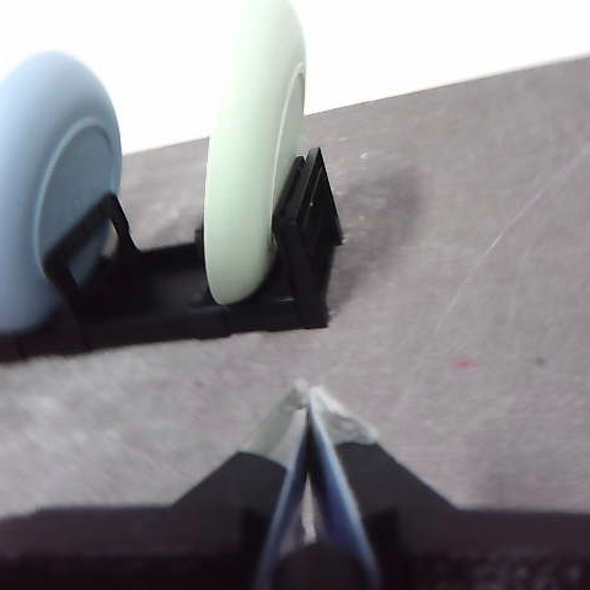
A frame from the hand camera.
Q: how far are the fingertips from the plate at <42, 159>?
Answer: 27.6 cm.
